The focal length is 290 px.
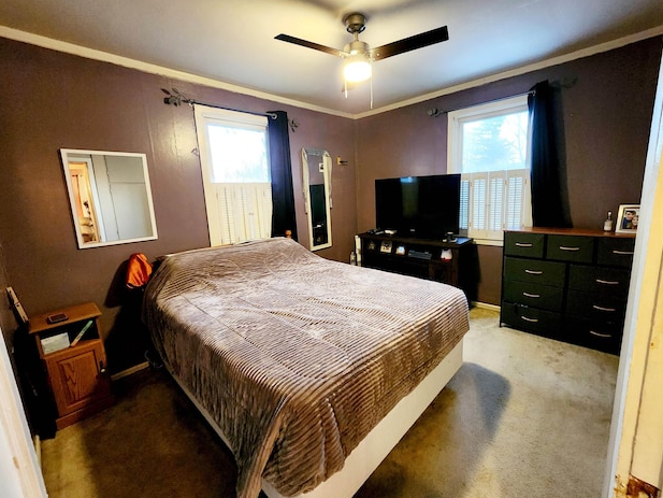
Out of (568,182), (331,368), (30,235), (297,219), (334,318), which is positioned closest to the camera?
(331,368)

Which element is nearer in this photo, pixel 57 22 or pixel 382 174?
pixel 57 22

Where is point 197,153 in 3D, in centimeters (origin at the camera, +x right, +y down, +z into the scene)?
(-132, -94, 281)

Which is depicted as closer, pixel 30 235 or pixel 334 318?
pixel 334 318

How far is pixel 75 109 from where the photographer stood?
2.16m

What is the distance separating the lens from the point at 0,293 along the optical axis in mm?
1621

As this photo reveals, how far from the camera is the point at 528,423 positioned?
1.80 metres

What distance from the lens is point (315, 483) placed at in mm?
1097

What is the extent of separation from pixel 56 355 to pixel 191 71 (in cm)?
249

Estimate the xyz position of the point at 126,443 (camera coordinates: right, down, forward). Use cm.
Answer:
(-128, 121, 180)

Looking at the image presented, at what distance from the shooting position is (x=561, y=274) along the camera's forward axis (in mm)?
2588

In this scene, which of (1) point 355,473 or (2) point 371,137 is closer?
(1) point 355,473

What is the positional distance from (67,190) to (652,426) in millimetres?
3106

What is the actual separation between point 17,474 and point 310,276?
2233mm

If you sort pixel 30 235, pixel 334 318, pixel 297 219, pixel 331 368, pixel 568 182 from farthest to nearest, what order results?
pixel 297 219
pixel 568 182
pixel 30 235
pixel 334 318
pixel 331 368

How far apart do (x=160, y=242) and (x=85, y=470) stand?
1683 mm

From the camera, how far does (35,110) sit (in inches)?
79.3

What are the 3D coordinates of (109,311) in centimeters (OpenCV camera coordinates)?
(-189, 53, 244)

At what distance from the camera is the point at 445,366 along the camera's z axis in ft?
6.61

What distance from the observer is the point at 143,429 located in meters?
1.90

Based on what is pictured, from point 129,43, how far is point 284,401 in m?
2.68

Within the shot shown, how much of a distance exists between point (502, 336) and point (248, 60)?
11.4ft

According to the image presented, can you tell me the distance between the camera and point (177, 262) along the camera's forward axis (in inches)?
97.2
